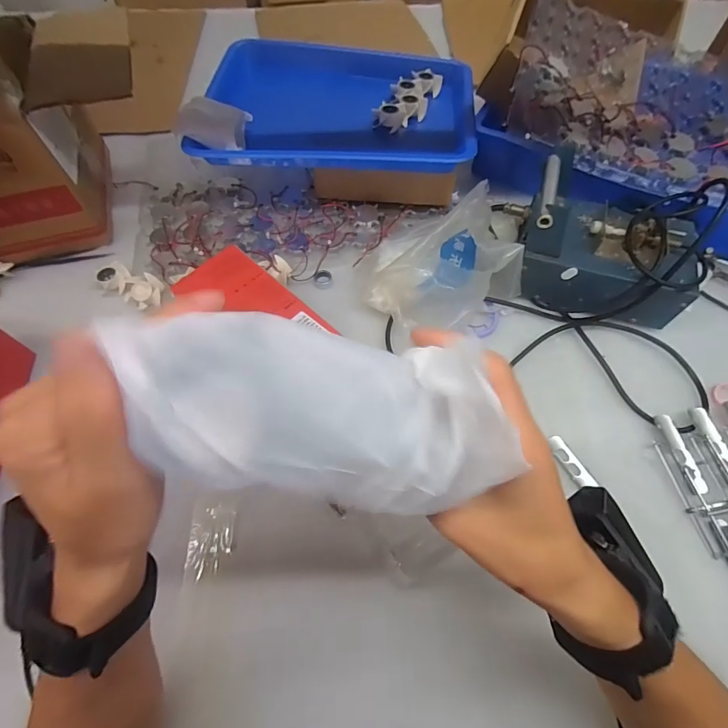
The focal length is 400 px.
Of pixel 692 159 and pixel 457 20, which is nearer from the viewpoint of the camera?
pixel 692 159

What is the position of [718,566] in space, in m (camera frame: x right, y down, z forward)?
(0.308, 0.176, 0.352)

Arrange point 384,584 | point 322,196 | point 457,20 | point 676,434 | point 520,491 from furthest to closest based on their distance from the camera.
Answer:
point 457,20, point 322,196, point 676,434, point 384,584, point 520,491

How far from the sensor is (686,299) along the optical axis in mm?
419

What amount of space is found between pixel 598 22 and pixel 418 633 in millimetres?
780

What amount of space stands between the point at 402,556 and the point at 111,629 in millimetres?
216

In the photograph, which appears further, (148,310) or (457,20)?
(457,20)

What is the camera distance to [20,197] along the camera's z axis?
1.506 ft

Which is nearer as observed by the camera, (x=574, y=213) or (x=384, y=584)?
(x=384, y=584)

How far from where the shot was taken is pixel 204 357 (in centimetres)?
13.4

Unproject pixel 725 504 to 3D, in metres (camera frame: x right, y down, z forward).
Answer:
(0.333, 0.129, 0.373)

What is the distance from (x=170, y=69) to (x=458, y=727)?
3.387ft

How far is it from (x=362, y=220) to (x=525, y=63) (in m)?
0.26

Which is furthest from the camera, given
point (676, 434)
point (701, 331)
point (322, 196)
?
point (322, 196)

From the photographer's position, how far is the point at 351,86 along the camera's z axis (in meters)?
0.59

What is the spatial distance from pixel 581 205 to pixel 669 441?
0.917 feet

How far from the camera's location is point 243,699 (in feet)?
1.04

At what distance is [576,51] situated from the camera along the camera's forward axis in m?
0.53

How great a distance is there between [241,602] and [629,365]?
452 mm

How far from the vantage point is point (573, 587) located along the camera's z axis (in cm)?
19.0

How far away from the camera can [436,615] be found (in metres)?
0.33

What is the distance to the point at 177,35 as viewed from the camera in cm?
83.0

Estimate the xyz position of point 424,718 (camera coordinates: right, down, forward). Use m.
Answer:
(0.045, 0.265, 0.303)
